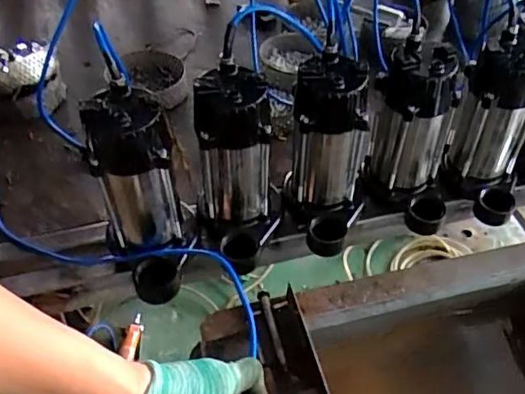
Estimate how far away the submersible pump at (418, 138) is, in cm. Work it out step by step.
Edge pixels: (421, 27), (395, 208)
Actual span ≈ 25.6 cm
Span in the image = √((421 - 395)² + (208 - 27)²) = 183 px
Focal length ≈ 570 px
Depth = focal length × actual span / span in the image = 570 × 25.6 / 183 = 79.7 cm
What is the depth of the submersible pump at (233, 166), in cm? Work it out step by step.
Edge pixels: (237, 65), (237, 271)
Actual span ≈ 26.7 cm
Span in the image = 271 - 65 = 206 px
Depth = focal length × actual span / span in the image = 570 × 26.7 / 206 = 73.9 cm
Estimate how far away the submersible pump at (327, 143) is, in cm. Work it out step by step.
Edge pixels: (330, 33), (312, 252)
Actual span ≈ 29.4 cm
Span in the image = √((330 - 312)² + (252 - 33)²) = 220 px
Depth = focal length × actual span / span in the image = 570 × 29.4 / 220 = 76.2 cm
